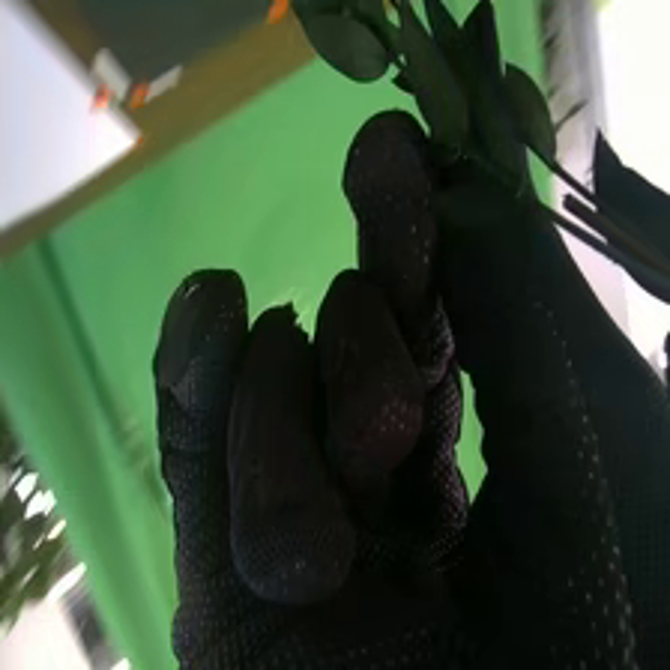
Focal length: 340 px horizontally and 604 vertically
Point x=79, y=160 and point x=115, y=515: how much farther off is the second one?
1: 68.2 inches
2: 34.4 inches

2

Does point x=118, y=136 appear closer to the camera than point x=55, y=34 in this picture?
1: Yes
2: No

2

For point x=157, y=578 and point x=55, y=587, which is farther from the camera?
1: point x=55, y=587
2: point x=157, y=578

1

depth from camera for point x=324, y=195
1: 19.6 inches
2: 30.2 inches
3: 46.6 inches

3

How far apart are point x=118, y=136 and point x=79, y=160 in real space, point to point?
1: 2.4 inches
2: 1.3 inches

2

